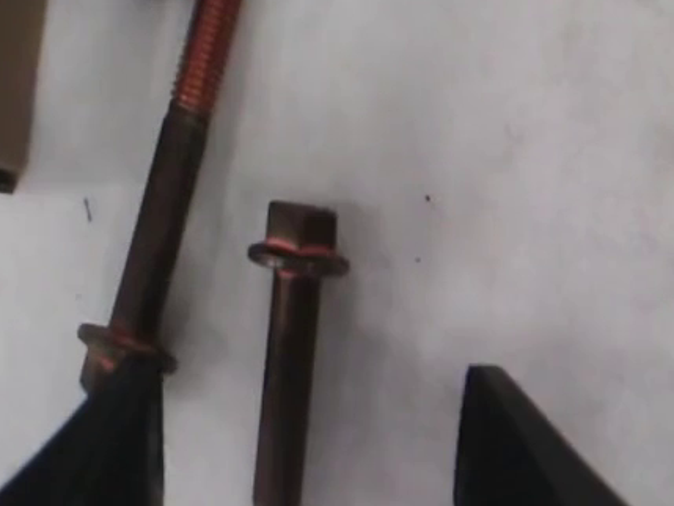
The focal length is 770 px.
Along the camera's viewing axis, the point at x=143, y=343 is 13.6 cm out.
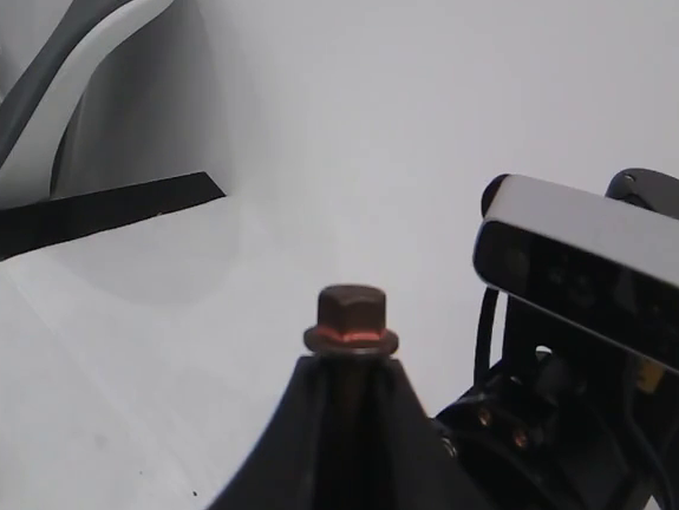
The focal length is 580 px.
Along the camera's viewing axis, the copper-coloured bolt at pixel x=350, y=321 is 10.7 cm out.
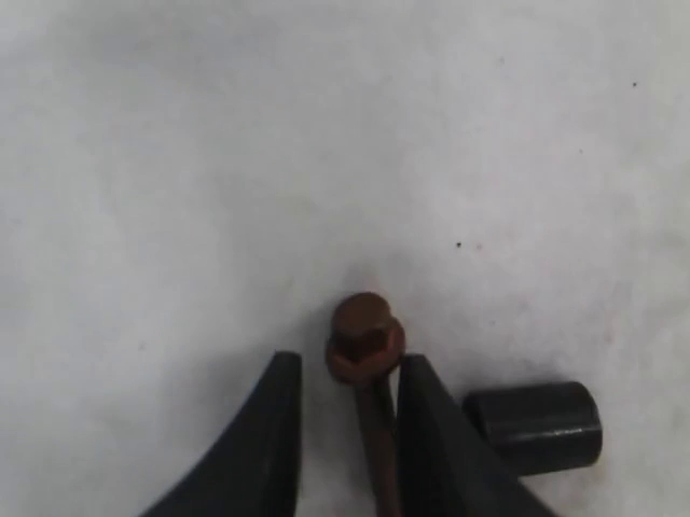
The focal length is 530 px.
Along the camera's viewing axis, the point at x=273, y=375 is 10.3 cm out.
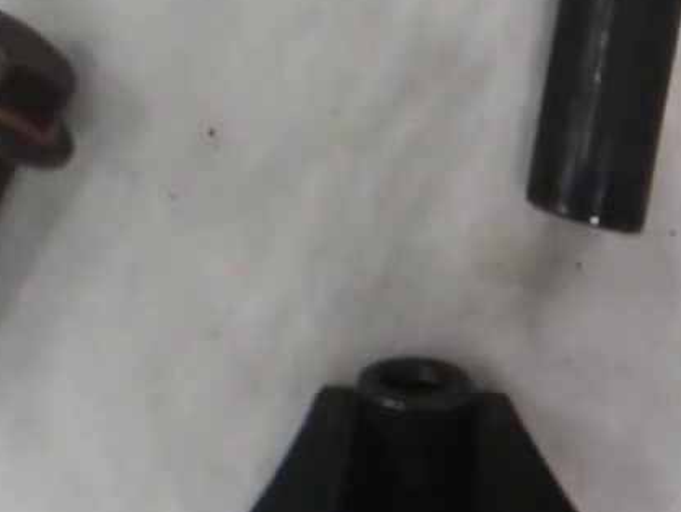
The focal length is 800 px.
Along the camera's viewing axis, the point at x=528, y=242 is 11.4 cm out.
